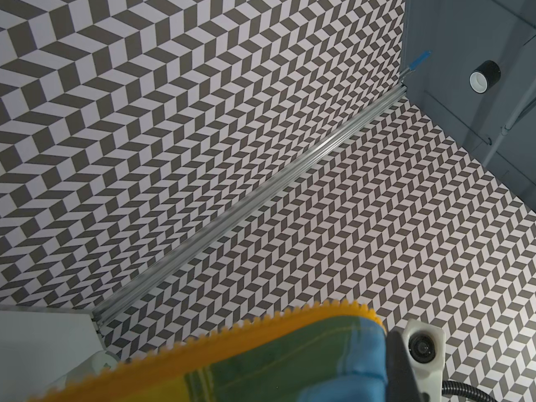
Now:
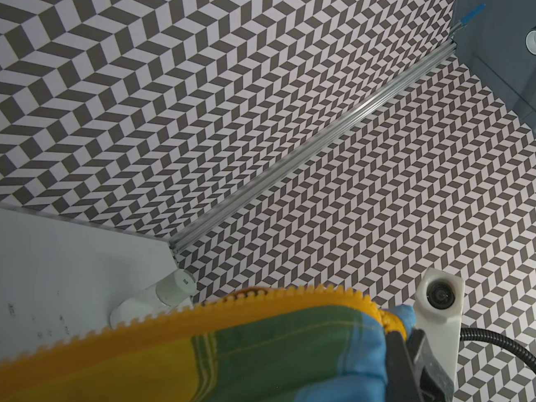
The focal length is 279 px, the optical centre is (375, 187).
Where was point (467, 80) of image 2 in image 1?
[419, 120]
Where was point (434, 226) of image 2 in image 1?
[396, 265]
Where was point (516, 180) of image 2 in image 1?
[471, 213]
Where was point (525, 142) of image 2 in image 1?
[477, 176]
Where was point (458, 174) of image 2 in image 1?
[417, 211]
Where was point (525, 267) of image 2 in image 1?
[488, 300]
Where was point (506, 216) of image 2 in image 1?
[465, 250]
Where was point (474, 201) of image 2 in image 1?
[434, 237]
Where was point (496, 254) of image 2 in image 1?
[459, 290]
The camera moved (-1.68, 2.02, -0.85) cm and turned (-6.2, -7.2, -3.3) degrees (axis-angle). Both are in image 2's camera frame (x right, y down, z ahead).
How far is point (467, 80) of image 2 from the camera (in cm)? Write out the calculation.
In image 1: (419, 120)
Lens distortion: small, but non-square pixels can throw off triangulation
Depth ≈ 78.9 cm
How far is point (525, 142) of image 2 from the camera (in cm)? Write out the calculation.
In image 1: (477, 176)
Lens distortion: small
Without the rotation = (477, 176) rotated by (6.2, 7.2, 3.3) degrees = (522, 151)
Parallax in y = 151 - 142 = 9 px, too small to triangulate
Depth ≈ 71.7 cm
